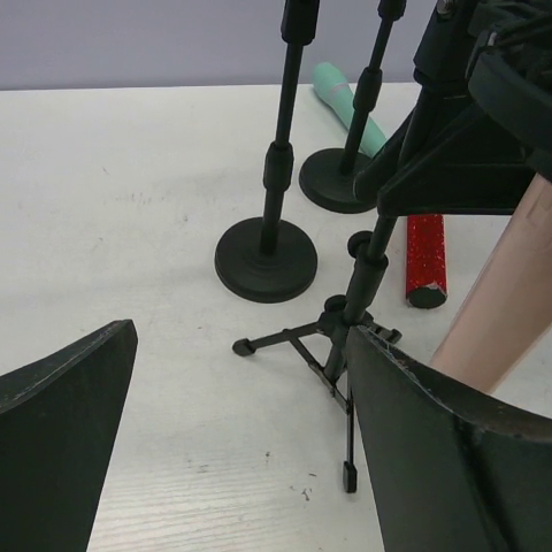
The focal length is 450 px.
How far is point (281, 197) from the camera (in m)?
0.407
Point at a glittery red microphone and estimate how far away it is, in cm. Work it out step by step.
Pixel: (426, 292)
Opposite edges: (406, 262), (444, 262)
Span in the image = 444 - 406 = 38 px
Real span: about 3.7 cm
Distance = focal length * real span / span in the image = 450 * 3.7 / 38 = 43.8 cm
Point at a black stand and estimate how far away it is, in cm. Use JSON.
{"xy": [265, 255], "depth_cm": 47.1}
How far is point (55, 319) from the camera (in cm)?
43.1
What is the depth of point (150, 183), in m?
0.552
